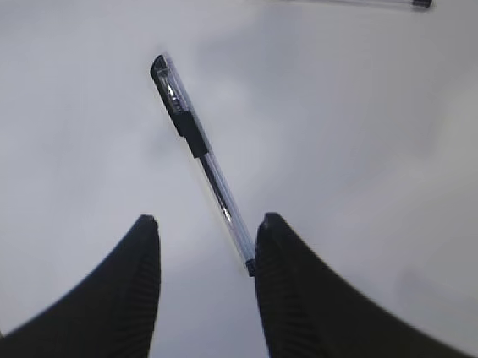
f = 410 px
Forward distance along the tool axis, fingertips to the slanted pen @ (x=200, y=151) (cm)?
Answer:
13.7 cm
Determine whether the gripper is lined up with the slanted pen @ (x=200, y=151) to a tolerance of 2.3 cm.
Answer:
no
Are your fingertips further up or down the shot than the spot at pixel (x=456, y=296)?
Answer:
up
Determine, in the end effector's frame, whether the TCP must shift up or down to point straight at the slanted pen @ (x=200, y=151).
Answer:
down
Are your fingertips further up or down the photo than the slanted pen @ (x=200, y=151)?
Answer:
down
